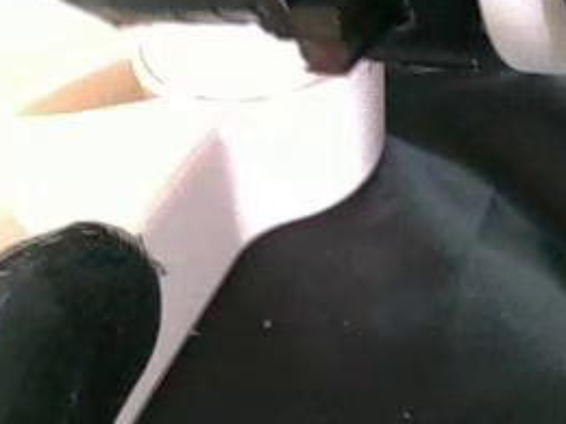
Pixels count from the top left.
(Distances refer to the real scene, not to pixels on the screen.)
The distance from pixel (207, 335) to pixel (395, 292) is 4.4cm.
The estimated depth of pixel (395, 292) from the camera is 19.9cm.
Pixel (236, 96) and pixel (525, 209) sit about 7.4cm from each other.
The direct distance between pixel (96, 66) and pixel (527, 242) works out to 10.9cm.
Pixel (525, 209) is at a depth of 20.6cm.
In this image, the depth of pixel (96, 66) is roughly 21.0cm.
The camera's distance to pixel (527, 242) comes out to 20.0cm.
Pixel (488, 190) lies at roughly 21.2cm from the camera.
